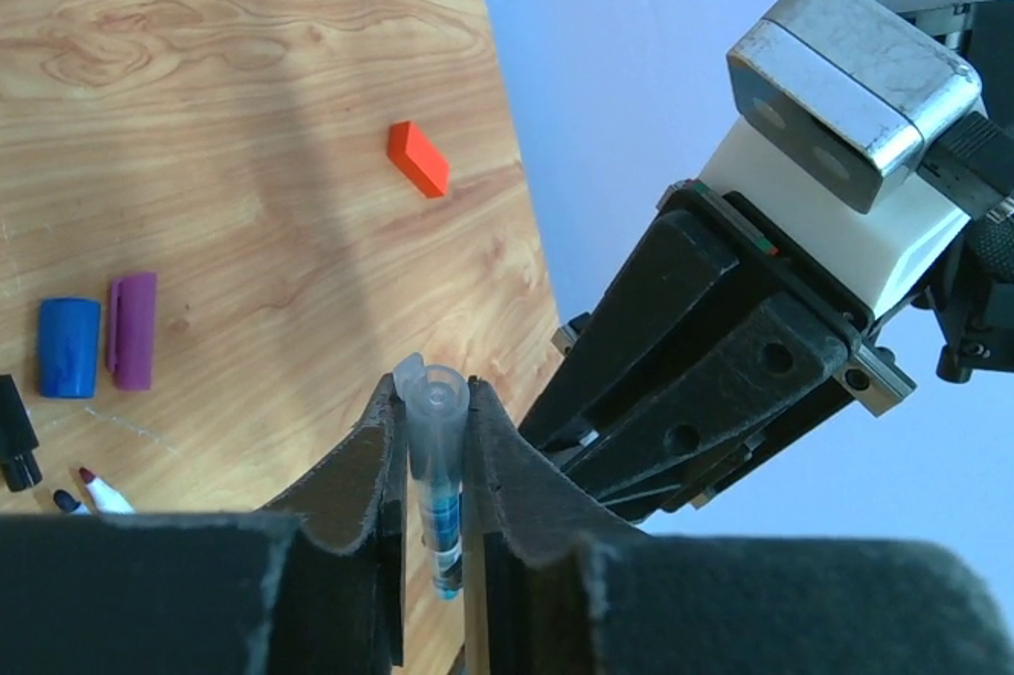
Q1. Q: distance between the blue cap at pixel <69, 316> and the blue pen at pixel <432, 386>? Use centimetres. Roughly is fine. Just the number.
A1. 14

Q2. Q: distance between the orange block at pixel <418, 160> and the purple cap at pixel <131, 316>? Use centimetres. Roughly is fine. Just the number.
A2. 22

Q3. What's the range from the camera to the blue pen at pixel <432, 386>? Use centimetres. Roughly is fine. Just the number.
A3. 12

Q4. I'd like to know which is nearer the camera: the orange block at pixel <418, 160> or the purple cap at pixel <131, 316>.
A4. purple cap

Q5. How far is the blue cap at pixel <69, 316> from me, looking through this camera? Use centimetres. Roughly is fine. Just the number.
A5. 20

